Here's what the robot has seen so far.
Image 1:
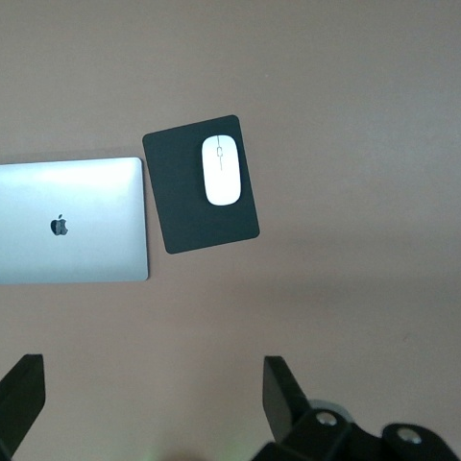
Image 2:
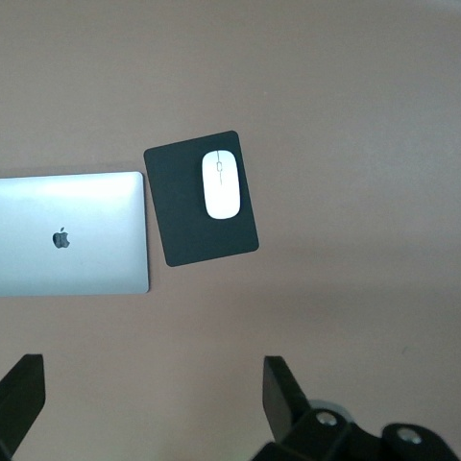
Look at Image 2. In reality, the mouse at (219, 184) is 6 centimeters wide.
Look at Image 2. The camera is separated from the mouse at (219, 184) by 61 centimeters.
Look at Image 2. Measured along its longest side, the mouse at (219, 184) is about 11 centimeters.
